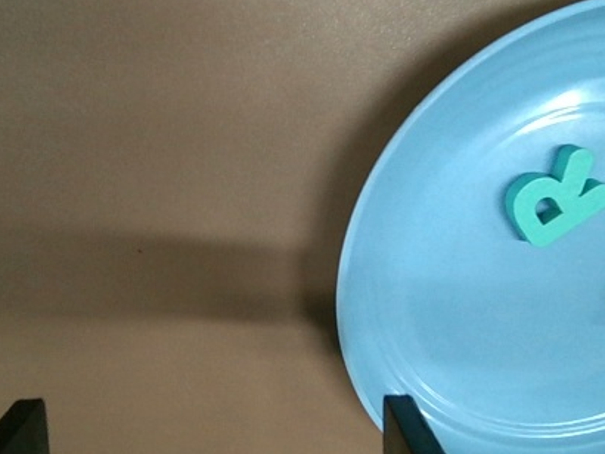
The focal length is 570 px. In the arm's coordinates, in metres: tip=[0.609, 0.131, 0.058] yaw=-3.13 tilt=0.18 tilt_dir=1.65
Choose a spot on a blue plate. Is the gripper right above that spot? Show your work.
Blue plate: at (489, 326)
Spot straight below the gripper: (222, 303)
Error right in the picture: about 0.105 m
Error up in the picture: about -0.011 m
Picture right, in the arm's axes = (cos(yaw), sin(yaw)) = (cos(-3.13), sin(-3.13)) = (-1.000, -0.012)
Picture up, in the arm's axes = (-sin(yaw), cos(yaw)) = (0.012, -1.000)
Move = error right * picture right + error up * picture up = 0.105 * (-1.000, -0.012) + (-0.011) * (0.012, -1.000) = (-0.105, 0.010) m
Target = tip + move = (0.609, 0.131) + (-0.105, 0.010) = (0.504, 0.141) m
Distance to move = sqrt((-0.105)^2 + 0.010^2) = 0.105 m
Lined up (within 0.02 m)? 0.105 >= 0.02, so no
